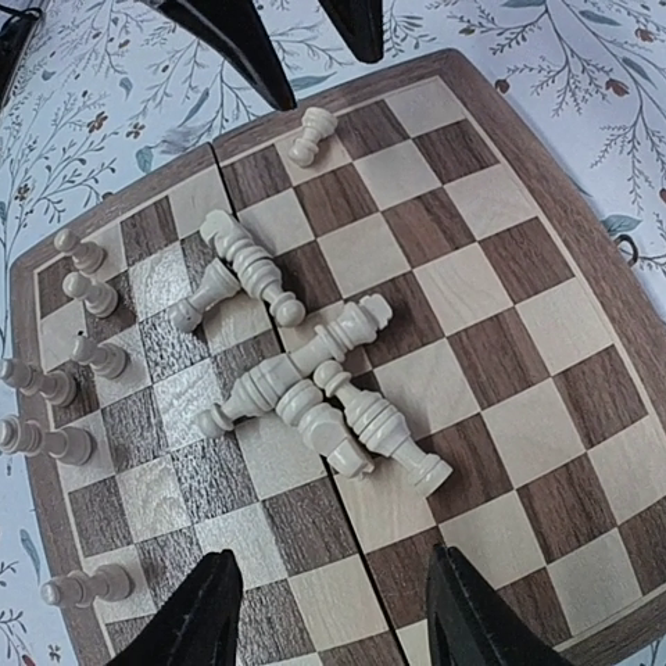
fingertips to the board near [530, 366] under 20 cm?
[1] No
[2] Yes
2
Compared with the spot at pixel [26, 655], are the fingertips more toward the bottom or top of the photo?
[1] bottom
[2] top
2
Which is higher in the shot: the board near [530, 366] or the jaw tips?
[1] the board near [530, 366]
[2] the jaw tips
1
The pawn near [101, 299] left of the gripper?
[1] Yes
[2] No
1
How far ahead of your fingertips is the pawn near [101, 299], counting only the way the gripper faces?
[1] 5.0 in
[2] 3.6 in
1
